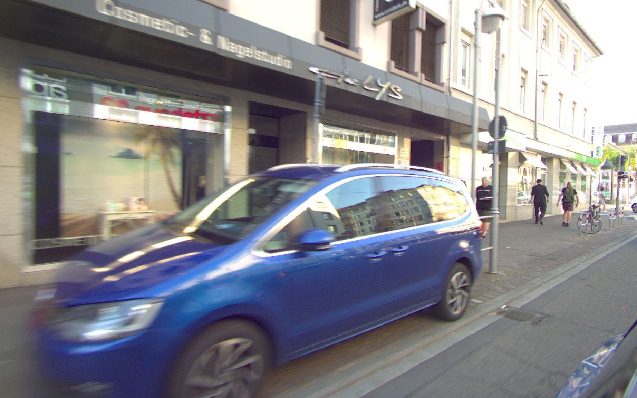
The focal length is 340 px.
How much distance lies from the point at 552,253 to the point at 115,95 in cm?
951

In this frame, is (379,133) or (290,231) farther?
(379,133)

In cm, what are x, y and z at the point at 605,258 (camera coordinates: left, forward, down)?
(-646, 775, 129)

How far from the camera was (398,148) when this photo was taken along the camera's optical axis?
388 inches

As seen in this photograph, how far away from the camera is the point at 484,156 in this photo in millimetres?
14111

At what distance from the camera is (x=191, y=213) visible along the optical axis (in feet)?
11.3

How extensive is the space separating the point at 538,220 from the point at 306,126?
12662 mm

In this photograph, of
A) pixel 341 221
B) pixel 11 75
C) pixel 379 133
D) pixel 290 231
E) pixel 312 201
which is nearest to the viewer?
pixel 312 201

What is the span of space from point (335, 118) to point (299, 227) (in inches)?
220

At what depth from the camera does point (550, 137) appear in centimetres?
1847

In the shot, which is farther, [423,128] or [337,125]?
[423,128]

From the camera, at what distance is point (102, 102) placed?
5540 millimetres

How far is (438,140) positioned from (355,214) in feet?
30.5

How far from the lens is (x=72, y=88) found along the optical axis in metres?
5.25

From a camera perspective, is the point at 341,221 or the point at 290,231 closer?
the point at 341,221

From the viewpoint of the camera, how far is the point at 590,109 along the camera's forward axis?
24075 millimetres

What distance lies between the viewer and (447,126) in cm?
1151

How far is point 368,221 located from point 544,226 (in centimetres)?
1294

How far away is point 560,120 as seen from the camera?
20.0m

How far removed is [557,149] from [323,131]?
15.5m

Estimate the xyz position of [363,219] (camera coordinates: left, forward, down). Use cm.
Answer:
(-44, 333, 19)

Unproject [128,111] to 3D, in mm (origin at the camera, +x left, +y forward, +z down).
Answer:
(2972, 5316, -1316)

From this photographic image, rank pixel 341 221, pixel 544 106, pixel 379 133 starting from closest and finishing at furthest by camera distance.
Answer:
pixel 341 221 < pixel 379 133 < pixel 544 106
